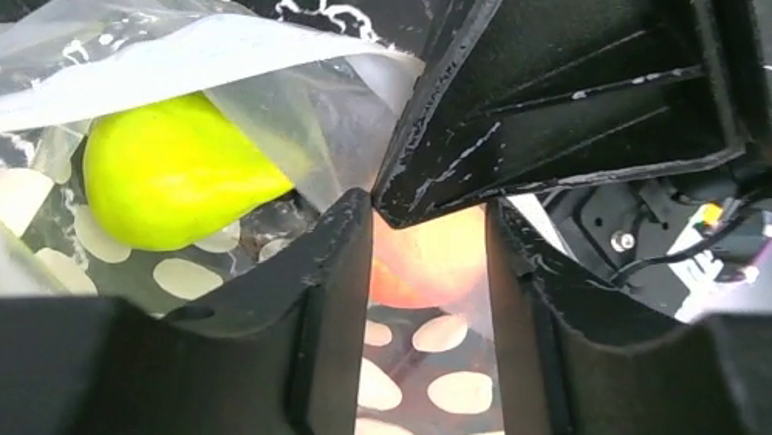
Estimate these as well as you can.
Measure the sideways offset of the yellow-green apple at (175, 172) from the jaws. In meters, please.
It comes to 0.102 meters to the left.
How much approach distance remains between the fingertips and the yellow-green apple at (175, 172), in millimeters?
Still 58 millimeters.
